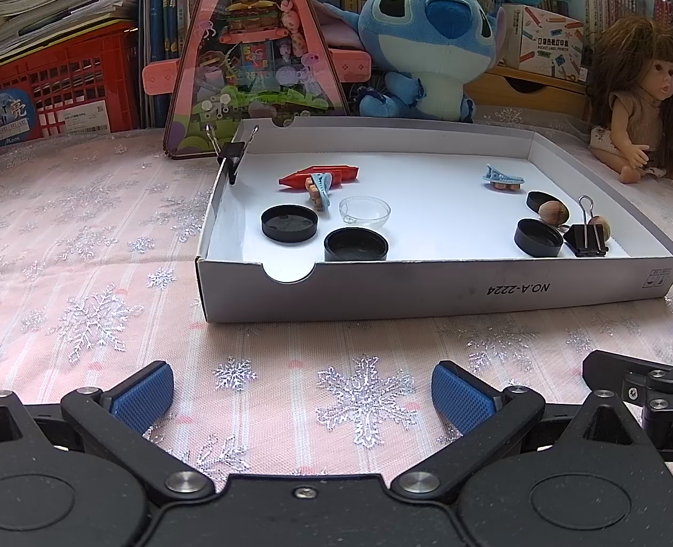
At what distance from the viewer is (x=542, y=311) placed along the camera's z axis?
19.1 cm

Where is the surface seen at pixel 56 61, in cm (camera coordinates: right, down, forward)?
(-31.8, -24.6, 32.4)

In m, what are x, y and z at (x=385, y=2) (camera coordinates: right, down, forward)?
(0.052, -0.257, 0.314)

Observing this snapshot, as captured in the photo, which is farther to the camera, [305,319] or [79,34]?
[79,34]

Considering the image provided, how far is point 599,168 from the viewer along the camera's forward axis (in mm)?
402

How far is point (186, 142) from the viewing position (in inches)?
13.42

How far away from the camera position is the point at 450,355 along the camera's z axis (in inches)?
6.53

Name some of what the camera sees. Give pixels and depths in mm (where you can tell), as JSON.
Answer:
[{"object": "clear small dish", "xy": [365, 209]}, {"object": "red clip", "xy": [339, 174], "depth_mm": 286}, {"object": "pink snowflake-patterned tablecloth", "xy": [41, 266], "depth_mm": 197}, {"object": "shallow white cardboard tray", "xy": [441, 292], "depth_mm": 175}]

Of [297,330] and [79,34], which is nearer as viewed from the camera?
[297,330]

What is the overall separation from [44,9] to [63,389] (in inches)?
16.71

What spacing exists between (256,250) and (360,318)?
0.07 m

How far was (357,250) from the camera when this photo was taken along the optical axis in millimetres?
211

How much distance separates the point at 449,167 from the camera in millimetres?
338

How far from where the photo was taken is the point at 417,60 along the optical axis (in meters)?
0.34

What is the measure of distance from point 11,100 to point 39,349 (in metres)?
0.41

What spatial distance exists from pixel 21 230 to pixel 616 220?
463 millimetres

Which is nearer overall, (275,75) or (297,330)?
(297,330)

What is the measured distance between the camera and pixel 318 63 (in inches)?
12.75
